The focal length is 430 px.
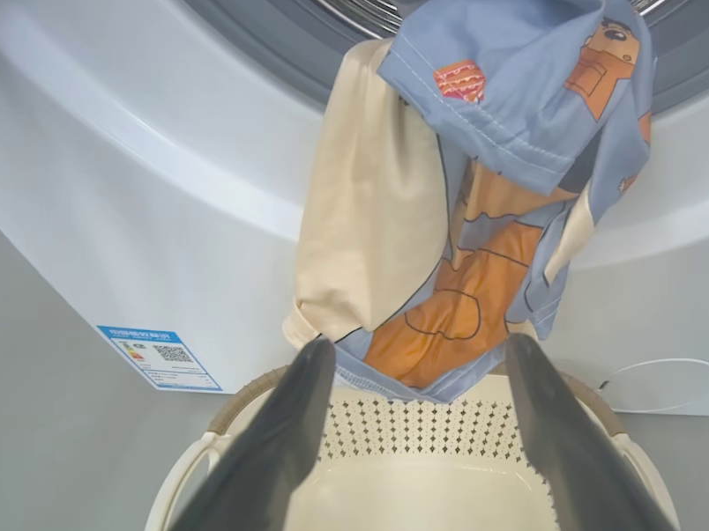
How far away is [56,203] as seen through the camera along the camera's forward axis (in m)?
0.28

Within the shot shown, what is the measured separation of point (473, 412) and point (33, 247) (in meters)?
0.34

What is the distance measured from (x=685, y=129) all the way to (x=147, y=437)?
52.4 cm

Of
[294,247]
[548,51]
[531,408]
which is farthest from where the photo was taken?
[294,247]

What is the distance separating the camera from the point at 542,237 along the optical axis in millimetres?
203

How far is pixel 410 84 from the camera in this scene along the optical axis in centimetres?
16.4

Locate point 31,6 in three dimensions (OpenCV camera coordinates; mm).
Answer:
(-141, -113, 207)

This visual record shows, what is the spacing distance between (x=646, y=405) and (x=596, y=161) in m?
0.33

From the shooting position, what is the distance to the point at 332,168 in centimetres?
22.8

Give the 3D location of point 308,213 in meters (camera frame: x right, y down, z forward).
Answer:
(-0.025, -0.028, 0.240)

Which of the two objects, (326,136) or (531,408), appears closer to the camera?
(531,408)

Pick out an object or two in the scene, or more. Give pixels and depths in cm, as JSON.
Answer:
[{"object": "blue label", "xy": [160, 357], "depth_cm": 41.0}]

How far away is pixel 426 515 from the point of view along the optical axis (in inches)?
14.87

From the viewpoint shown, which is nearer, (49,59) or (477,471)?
(49,59)

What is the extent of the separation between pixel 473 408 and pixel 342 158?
0.790 feet

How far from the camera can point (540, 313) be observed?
0.749 ft

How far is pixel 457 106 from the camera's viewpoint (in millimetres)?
158

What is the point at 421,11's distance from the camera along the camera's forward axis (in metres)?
0.17
